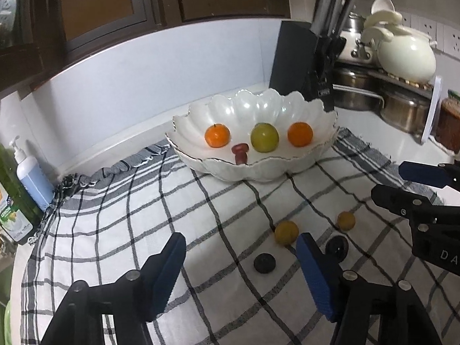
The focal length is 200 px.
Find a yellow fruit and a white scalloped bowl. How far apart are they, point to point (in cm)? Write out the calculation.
Yellow fruit: pixel (287, 232), depth ≈ 20.1 cm
White scalloped bowl: pixel (239, 113), depth ≈ 41.8 cm
Gap across the image ≈ 20.7 cm
Depth gap = 41.8 − 20.1 = 21.7 cm
Straight-line distance = √(gap across the image² + depth gap²) = √(20.7² + 21.7²) = 30.0 cm
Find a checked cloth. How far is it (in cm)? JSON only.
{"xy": [232, 325], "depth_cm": 15.0}
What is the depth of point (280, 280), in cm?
17.9
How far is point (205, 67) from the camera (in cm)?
40.1
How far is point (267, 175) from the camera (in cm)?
24.4
